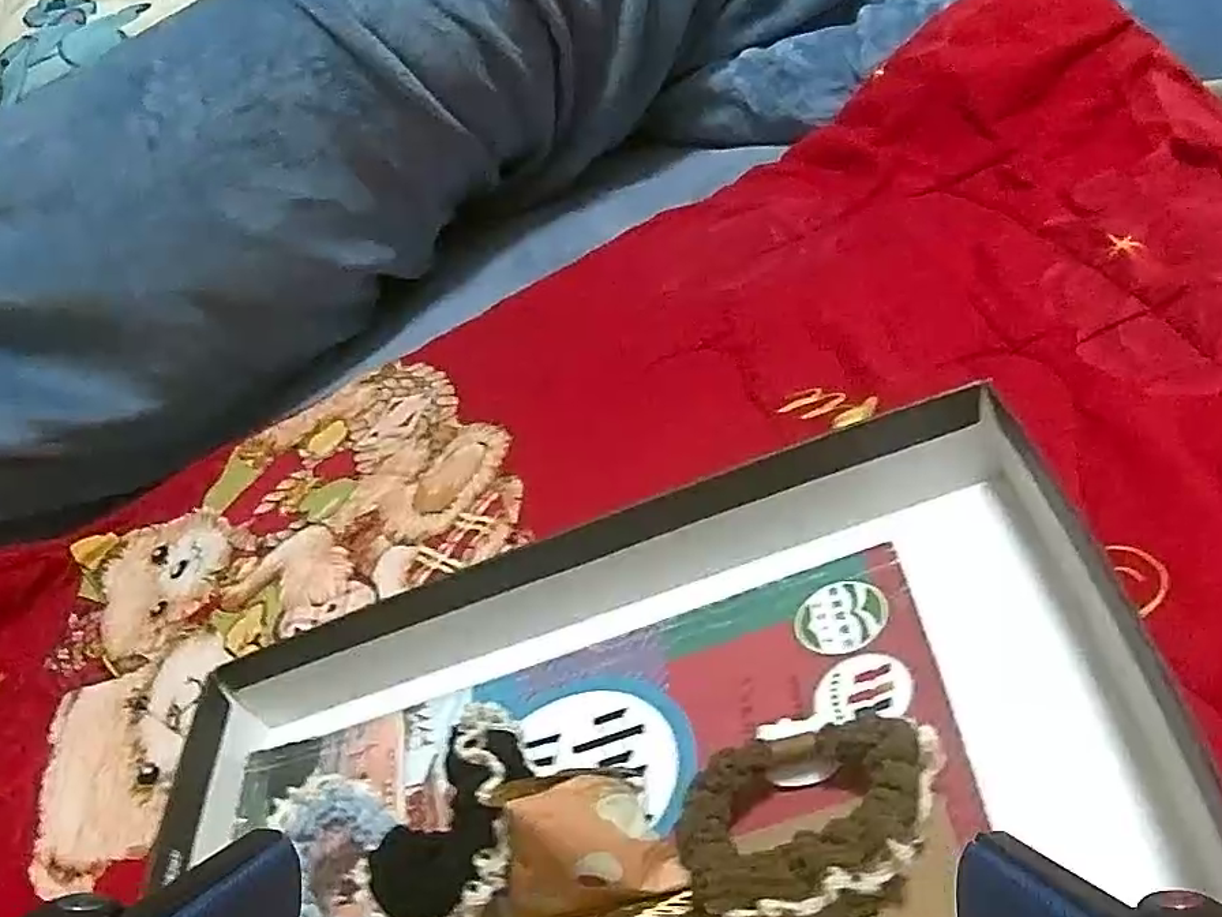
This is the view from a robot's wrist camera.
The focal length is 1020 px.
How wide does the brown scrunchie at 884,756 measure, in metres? About 0.068 m.
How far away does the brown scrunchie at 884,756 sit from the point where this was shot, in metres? About 0.254 m.
